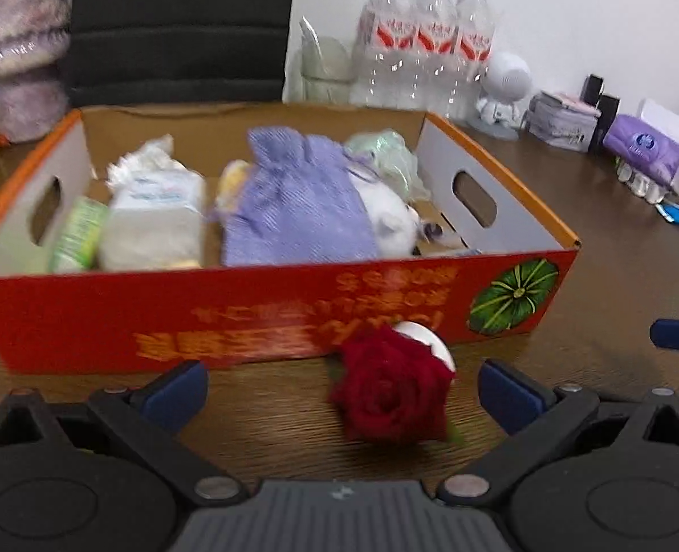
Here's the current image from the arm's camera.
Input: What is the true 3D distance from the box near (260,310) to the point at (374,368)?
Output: 2.2 inches
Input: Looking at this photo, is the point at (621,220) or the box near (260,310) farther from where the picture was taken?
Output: The point at (621,220)
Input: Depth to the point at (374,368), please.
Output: 7.0 inches
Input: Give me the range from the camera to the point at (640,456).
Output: 2.3 inches
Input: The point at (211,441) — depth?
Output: 7.0 inches
